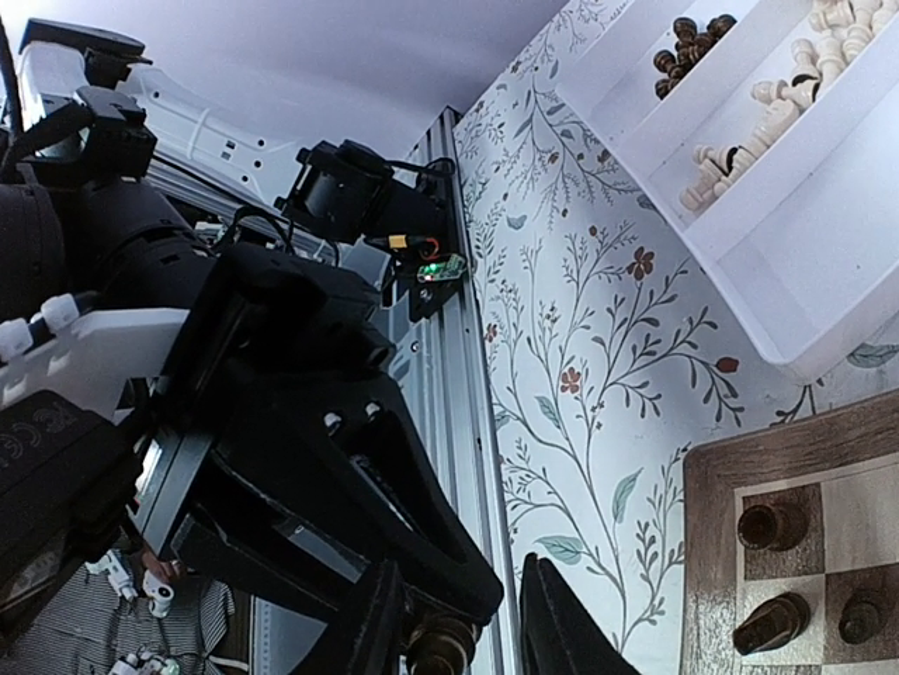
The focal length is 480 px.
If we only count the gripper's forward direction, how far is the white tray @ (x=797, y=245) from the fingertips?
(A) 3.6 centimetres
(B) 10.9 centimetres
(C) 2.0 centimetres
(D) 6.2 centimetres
B
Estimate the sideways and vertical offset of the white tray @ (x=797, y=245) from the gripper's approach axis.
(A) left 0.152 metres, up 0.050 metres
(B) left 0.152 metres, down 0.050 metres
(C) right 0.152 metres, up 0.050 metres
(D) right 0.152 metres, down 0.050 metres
C
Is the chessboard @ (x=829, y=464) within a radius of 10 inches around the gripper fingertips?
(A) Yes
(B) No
A
